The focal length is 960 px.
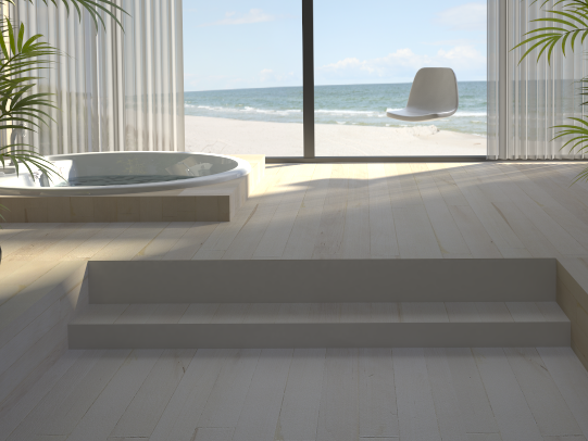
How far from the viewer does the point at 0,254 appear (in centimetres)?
323

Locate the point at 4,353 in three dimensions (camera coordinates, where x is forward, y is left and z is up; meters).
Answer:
(3.03, 0.87, -0.39)

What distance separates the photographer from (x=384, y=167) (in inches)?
254

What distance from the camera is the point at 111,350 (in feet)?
11.9

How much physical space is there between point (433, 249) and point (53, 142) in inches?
143

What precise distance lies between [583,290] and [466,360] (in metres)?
0.47

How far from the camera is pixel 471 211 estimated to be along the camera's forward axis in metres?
4.79

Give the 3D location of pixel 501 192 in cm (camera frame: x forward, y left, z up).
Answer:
(533, -116, 15)

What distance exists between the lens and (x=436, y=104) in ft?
20.6

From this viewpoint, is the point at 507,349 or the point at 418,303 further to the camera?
the point at 418,303

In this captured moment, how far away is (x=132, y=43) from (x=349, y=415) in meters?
4.28

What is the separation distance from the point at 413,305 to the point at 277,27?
44.0 ft

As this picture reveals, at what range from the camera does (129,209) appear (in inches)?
184

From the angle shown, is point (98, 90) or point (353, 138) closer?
point (98, 90)

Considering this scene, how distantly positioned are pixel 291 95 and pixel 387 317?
13490 millimetres

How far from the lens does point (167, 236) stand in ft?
14.2

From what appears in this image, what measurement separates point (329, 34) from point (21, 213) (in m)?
12.5

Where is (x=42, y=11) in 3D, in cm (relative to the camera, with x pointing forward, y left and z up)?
(661, 173, 144)

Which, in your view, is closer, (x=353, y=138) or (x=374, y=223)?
(x=374, y=223)

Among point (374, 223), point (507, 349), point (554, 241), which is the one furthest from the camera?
point (374, 223)

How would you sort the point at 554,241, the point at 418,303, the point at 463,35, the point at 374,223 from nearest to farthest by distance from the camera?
the point at 418,303 → the point at 554,241 → the point at 374,223 → the point at 463,35

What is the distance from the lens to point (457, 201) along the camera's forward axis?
5078mm

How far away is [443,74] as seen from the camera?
627cm
